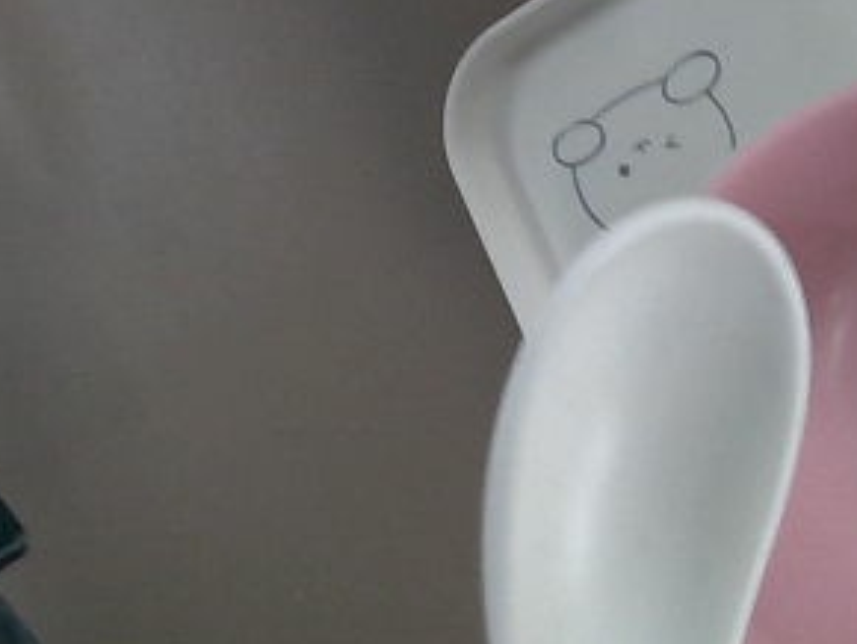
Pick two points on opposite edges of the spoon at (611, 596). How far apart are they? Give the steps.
True span ≈ 3.1 cm
Edge pixels: (485, 577), (745, 618)
Apparent span = √((745 − 485)² + (618 − 577)²) = 263 px
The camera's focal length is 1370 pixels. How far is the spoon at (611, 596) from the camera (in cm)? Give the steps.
Depth = focal length × true span / apparent span = 1370 × 3.1 / 263 = 16.1 cm
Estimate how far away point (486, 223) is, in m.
0.427
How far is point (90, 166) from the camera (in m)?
0.524
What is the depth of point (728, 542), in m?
0.162
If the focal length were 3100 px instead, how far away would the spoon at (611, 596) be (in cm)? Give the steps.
Depth = focal length × true span / apparent span = 3100 × 3.1 / 263 = 36.5 cm
